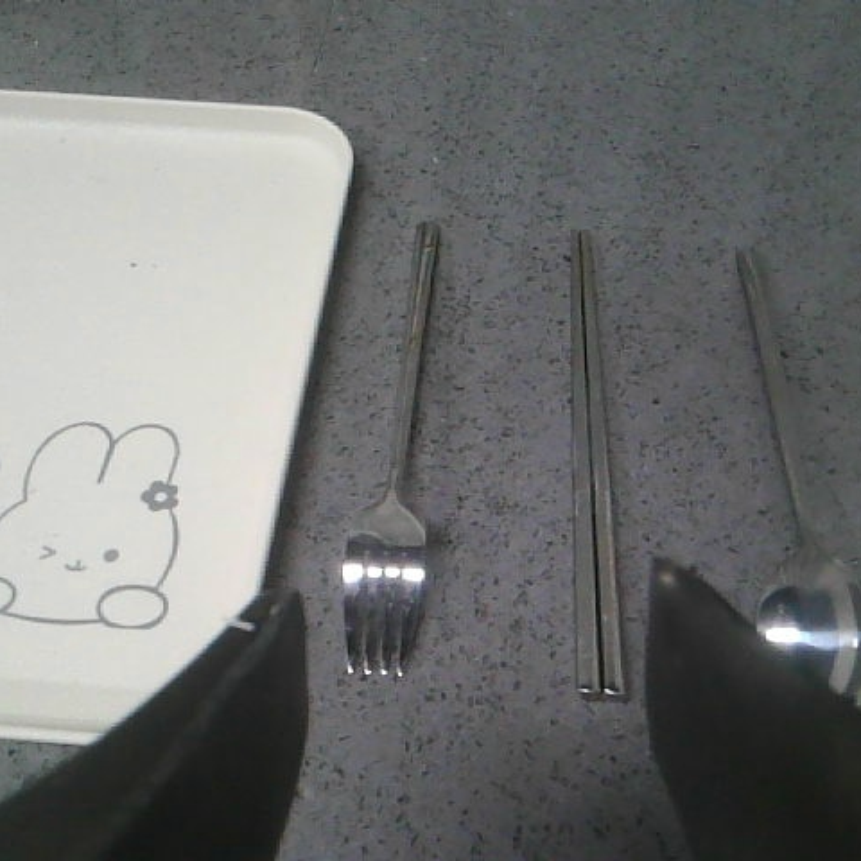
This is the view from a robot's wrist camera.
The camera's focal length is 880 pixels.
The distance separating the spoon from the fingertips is 7.3 in.
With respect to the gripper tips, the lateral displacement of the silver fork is 1.1 in left.
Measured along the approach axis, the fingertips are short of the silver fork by 5.5 in.
